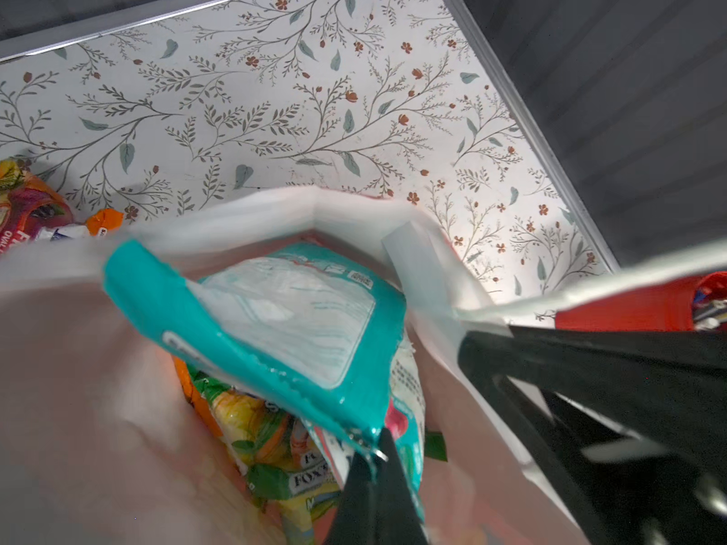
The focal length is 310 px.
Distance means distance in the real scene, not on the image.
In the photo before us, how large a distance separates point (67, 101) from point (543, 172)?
0.597 meters

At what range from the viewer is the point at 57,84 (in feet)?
1.114

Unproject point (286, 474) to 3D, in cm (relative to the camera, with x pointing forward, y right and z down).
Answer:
(18.9, -4.7, 11.6)

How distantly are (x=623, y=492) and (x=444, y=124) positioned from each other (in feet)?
1.396

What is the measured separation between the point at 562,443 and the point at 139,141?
0.441 meters

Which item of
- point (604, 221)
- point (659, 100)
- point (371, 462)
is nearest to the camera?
point (371, 462)

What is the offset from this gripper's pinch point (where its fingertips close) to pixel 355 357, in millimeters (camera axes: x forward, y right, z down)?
(5, -5, -26)

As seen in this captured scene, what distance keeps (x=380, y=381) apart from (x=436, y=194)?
13.64 inches

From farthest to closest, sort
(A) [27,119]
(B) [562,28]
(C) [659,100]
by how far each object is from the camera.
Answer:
(B) [562,28], (C) [659,100], (A) [27,119]

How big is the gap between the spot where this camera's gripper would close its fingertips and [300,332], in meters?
0.040

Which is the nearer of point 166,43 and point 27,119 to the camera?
point 27,119

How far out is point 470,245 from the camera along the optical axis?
0.402 meters

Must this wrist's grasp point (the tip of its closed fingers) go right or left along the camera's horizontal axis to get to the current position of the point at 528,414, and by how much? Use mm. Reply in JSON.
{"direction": "right", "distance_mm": 52}

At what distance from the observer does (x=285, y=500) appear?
18.5cm

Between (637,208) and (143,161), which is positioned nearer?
(143,161)

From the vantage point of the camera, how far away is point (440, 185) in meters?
0.409

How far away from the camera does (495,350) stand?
97 millimetres

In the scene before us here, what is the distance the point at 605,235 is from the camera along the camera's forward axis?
1.626 feet

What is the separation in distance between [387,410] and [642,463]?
0.075 m

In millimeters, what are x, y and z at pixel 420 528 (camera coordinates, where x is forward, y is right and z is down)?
(60, 11, 48)

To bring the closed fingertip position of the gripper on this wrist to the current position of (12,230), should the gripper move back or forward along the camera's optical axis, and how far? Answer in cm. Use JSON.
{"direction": "forward", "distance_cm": 17.2}

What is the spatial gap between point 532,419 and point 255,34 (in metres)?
0.482

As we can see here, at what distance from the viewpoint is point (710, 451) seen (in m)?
0.059

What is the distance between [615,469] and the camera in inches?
3.61

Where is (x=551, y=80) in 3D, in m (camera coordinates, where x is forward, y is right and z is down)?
(0.463, 0.292, -0.279)

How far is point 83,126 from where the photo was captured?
0.338 m

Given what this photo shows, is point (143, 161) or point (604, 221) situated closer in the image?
point (143, 161)
